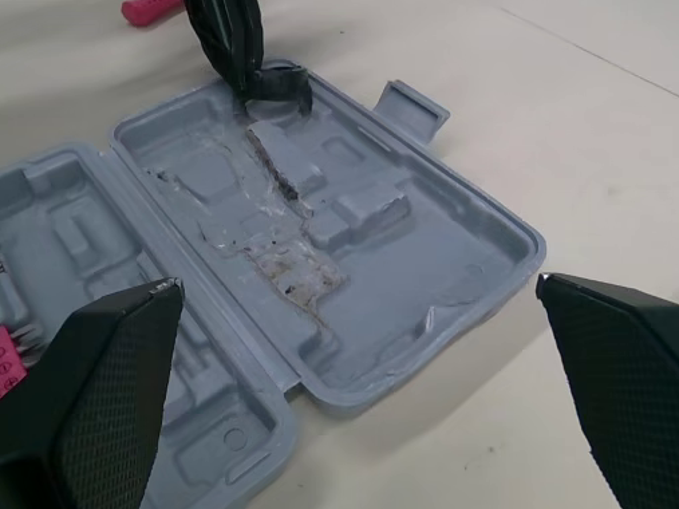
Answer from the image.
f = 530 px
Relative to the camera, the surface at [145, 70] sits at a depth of 0.34 meters.
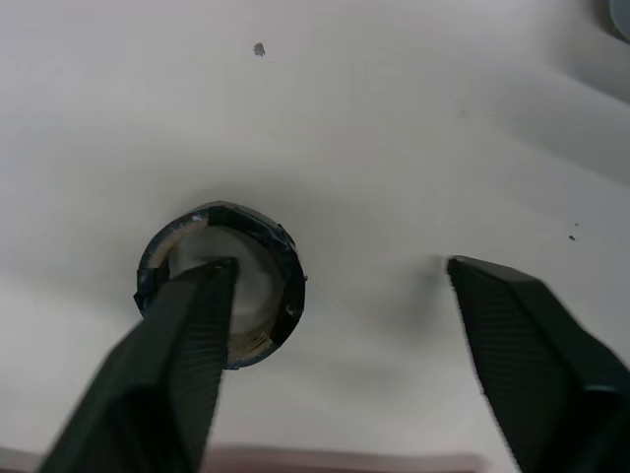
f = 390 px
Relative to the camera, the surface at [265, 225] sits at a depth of 0.10 meters.
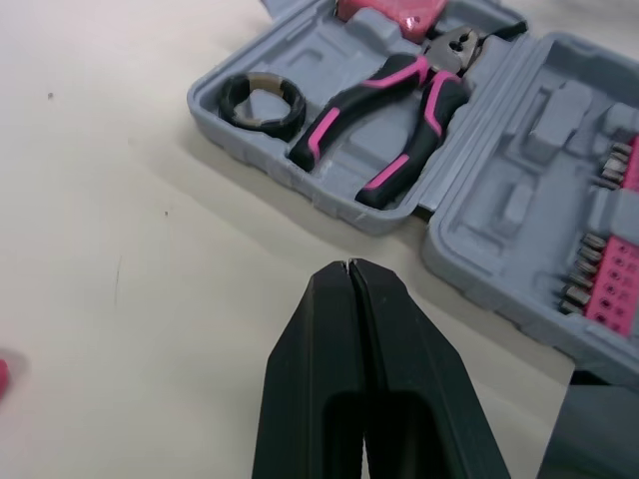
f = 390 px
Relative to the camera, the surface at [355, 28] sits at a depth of 0.24 meters.
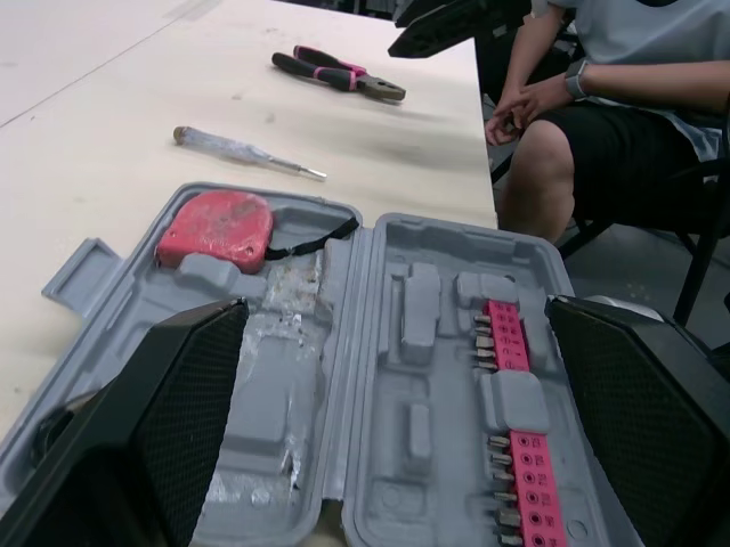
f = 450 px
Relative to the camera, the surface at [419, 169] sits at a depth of 0.38 meters.
